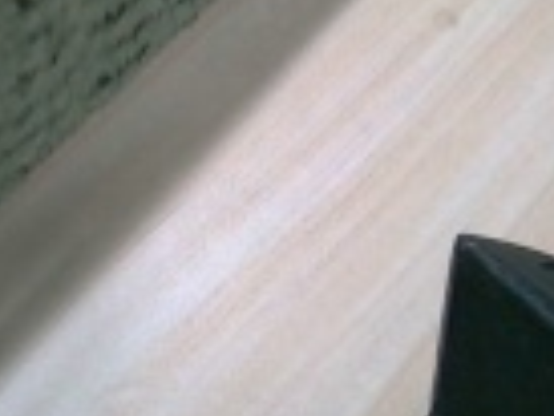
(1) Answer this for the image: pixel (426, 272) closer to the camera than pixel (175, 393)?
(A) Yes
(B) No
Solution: B
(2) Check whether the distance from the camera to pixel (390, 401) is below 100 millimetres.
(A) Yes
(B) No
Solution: B
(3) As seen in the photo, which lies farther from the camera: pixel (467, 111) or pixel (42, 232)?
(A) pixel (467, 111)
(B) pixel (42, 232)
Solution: A
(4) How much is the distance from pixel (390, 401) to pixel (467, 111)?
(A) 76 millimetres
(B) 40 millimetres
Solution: A
